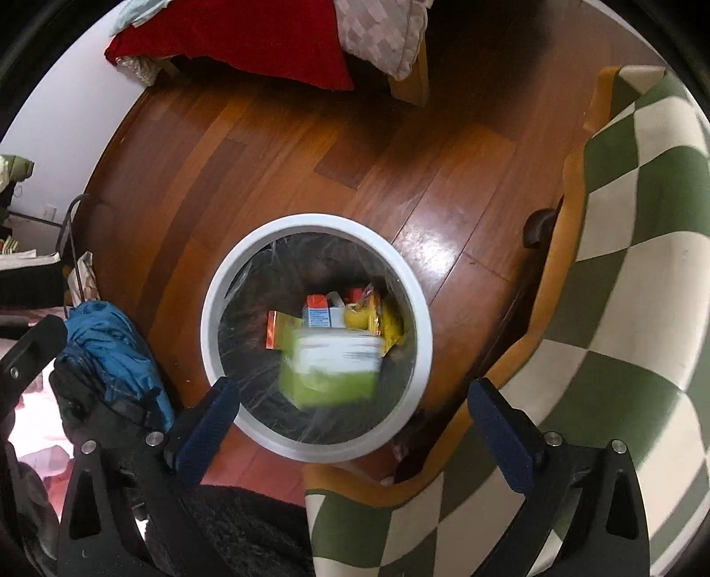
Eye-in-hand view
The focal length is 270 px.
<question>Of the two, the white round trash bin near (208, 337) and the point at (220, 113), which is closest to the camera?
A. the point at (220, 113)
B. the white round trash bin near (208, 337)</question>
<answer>B. the white round trash bin near (208, 337)</answer>
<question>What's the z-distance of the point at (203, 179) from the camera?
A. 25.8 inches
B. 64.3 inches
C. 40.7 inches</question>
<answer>A. 25.8 inches</answer>
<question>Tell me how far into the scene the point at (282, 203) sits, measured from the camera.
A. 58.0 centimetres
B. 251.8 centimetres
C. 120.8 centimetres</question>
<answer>A. 58.0 centimetres</answer>
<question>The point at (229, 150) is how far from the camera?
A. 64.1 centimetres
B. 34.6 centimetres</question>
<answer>A. 64.1 centimetres</answer>
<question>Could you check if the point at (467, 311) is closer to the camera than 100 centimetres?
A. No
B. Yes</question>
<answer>B. Yes</answer>
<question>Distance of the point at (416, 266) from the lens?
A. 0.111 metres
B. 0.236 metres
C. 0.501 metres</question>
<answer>C. 0.501 metres</answer>
